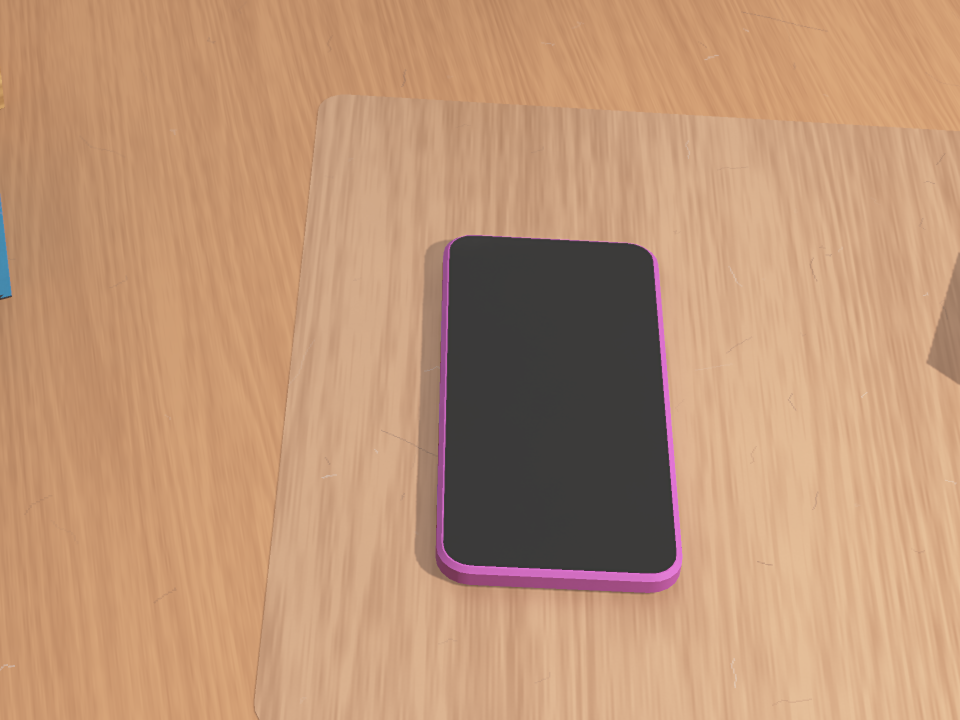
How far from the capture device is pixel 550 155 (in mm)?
809

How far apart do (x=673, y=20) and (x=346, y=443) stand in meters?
0.270

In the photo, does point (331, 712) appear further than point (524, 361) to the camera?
No

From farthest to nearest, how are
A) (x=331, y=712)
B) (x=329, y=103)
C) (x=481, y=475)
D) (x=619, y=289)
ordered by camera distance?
1. (x=329, y=103)
2. (x=619, y=289)
3. (x=481, y=475)
4. (x=331, y=712)

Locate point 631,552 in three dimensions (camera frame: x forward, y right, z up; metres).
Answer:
(0.661, 0.046, -0.058)

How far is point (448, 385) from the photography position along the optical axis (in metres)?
0.707

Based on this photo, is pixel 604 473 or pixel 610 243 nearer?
pixel 604 473

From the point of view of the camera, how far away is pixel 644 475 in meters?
0.684

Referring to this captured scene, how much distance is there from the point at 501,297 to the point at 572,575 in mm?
122

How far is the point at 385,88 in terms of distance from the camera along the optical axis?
0.833 meters

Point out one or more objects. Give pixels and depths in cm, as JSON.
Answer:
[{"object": "phone", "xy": [555, 418], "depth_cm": 70.0}]

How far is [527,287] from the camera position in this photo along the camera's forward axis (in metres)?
0.744

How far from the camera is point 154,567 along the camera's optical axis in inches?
25.82

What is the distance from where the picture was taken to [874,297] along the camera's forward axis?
0.764 m

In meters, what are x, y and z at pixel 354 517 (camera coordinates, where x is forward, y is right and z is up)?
(0.675, -0.039, -0.049)

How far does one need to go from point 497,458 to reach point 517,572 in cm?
4.6

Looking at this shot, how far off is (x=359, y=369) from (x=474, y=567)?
9.8cm

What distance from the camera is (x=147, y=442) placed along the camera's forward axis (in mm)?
693
